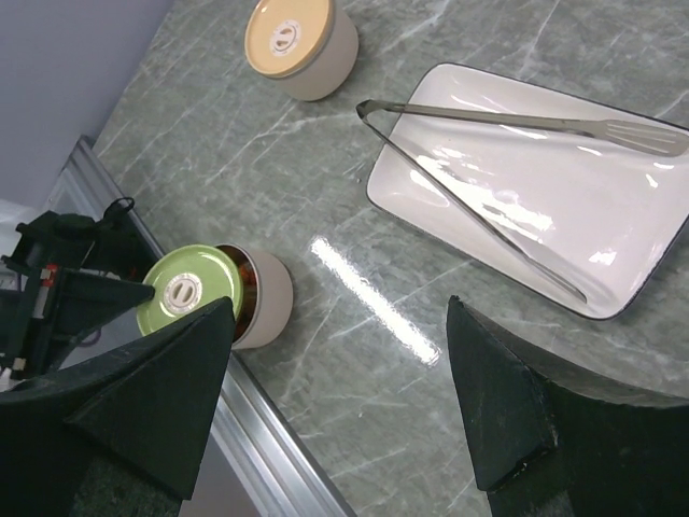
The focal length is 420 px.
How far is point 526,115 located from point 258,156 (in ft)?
1.080

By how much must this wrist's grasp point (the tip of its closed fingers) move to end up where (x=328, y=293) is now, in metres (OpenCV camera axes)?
(-0.021, 0.022, 0.315)

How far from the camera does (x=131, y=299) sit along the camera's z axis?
42.7 cm

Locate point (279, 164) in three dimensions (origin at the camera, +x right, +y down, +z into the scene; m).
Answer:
(-0.092, -0.115, 0.528)

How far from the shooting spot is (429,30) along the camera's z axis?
45.2 cm

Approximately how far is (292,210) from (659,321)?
0.374m

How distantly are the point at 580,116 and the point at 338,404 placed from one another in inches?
13.70

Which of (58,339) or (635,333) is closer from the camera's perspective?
(635,333)

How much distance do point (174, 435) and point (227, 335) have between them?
45mm

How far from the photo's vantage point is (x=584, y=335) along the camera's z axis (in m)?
0.340

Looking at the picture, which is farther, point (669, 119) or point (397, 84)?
point (397, 84)

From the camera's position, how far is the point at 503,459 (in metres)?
0.091

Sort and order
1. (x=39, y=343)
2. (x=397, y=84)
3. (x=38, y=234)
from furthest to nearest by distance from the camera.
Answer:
1. (x=38, y=234)
2. (x=397, y=84)
3. (x=39, y=343)

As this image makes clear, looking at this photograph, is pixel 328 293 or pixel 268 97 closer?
pixel 328 293

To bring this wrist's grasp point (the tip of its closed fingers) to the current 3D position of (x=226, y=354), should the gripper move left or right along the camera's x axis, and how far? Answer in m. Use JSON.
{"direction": "left", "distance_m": 0.036}

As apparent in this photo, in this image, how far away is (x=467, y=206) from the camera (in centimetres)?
37.3

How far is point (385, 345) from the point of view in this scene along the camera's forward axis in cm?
42.3

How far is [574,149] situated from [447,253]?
139 mm

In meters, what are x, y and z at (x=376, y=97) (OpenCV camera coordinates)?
(0.026, -0.178, 0.472)

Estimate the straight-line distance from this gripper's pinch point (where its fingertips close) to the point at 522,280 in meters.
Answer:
0.241

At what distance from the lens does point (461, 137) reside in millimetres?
394

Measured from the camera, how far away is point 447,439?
14.97 inches

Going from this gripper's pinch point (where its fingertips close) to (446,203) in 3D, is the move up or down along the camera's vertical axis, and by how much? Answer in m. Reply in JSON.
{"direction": "up", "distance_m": 0.068}

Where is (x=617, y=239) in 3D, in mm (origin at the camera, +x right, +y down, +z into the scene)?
(200, -13, 318)

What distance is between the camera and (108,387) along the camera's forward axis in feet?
0.247

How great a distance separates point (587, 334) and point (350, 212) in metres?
0.256

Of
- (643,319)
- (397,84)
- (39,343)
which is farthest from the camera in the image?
(397,84)
